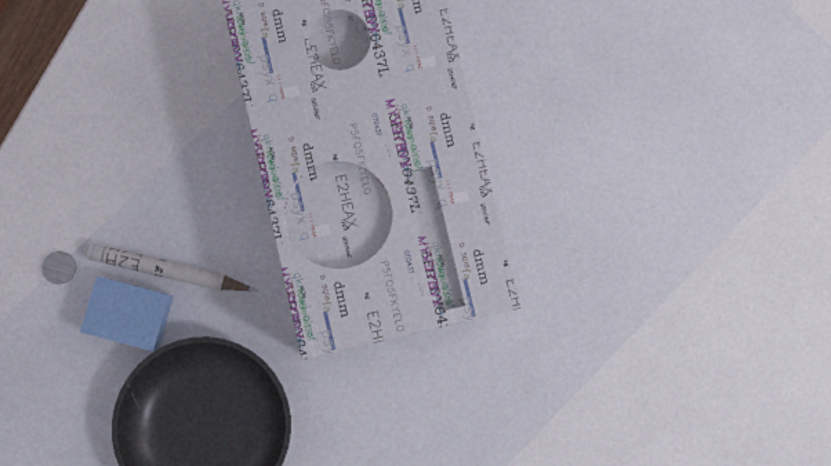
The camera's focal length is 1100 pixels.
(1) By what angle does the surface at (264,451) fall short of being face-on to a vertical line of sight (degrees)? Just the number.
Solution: 39
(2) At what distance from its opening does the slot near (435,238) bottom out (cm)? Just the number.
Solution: 0.8
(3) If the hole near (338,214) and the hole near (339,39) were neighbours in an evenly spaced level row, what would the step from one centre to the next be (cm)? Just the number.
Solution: 8.9
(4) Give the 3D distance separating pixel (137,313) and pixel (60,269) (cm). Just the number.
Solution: 5.3
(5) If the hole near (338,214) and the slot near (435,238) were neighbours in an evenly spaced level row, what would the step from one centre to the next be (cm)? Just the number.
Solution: 5.0
